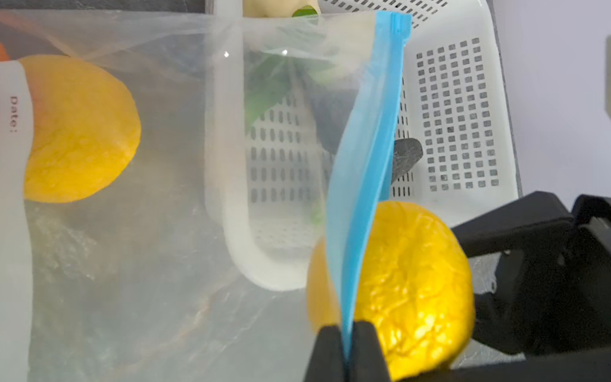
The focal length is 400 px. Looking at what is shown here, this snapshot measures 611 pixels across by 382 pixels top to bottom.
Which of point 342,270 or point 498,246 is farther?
point 498,246

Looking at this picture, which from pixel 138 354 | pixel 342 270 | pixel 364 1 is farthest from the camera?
pixel 364 1

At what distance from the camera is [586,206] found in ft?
0.526

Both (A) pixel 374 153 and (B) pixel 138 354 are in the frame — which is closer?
(A) pixel 374 153

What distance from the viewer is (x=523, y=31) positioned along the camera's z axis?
0.712 meters

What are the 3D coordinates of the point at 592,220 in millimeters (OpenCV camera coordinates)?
(111, 10, 150)

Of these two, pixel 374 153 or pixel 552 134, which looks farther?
pixel 552 134

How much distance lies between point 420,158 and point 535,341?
33.0cm

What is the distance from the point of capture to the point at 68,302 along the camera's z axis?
0.257 m

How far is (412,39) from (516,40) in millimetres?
380

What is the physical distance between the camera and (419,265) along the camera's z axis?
11.8 centimetres

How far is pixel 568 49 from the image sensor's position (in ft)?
2.163

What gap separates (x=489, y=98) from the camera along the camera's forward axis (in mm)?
428

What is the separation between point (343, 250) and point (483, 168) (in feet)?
1.301

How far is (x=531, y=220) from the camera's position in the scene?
15.3 cm

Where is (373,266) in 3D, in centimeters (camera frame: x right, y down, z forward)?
(2.0, 1.9, 11.9)

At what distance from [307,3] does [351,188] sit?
23.4cm

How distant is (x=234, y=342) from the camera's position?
32.3 centimetres

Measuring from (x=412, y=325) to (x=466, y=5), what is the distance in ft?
1.418

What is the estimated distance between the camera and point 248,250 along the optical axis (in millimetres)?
212

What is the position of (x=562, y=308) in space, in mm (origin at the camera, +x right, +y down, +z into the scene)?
(102, 43, 161)

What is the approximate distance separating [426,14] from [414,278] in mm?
419

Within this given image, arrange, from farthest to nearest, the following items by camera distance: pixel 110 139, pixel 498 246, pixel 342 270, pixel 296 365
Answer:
pixel 296 365
pixel 110 139
pixel 498 246
pixel 342 270
